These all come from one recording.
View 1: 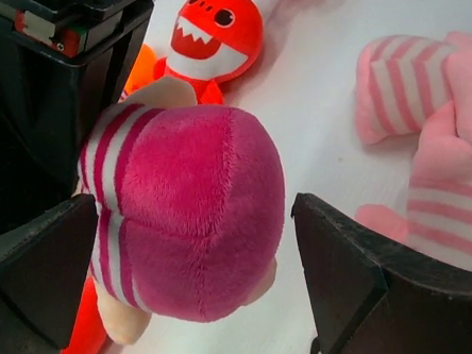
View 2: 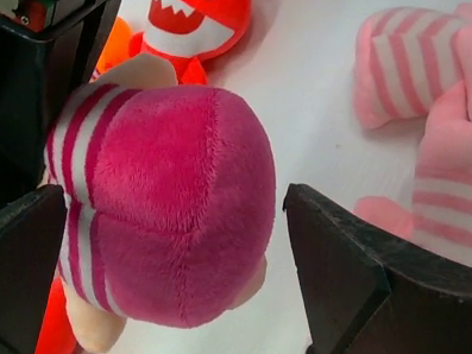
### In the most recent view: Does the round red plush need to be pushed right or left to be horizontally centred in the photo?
right

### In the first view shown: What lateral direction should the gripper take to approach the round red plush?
left

